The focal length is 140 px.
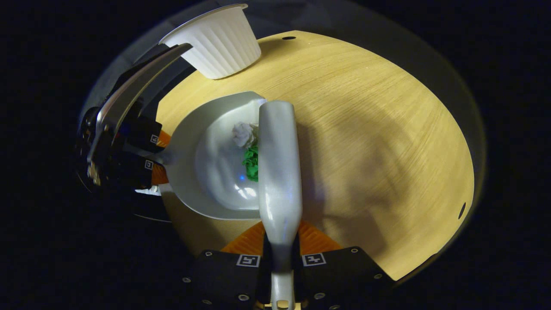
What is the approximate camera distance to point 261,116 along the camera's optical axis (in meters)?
0.122

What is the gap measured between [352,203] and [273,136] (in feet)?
0.443

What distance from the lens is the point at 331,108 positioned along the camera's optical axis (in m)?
0.188

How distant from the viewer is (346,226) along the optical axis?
0.142 m

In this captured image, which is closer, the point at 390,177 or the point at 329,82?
the point at 390,177

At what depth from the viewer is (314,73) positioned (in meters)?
0.213

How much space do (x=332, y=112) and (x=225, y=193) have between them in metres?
0.208

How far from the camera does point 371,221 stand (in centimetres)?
13.3

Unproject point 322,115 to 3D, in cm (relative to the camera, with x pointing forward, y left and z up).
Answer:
(18.9, -6.8, 7.2)

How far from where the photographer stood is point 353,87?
0.611ft

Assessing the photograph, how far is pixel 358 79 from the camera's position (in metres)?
0.187

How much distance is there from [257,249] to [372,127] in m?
0.219

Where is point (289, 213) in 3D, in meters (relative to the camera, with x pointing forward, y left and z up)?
(0.098, -0.010, -0.048)

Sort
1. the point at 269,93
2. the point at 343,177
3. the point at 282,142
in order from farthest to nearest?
the point at 269,93
the point at 343,177
the point at 282,142

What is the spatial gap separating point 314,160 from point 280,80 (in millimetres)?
187

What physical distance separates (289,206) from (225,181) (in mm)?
122

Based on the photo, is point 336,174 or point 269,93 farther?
point 269,93

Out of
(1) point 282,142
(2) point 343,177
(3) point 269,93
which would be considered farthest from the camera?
(3) point 269,93

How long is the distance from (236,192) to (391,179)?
220 mm

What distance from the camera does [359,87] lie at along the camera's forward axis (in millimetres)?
183

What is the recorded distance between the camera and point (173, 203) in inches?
8.43

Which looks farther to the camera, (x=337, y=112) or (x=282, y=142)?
(x=337, y=112)

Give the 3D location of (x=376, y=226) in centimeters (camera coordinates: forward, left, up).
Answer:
(12.9, -13.6, -10.6)
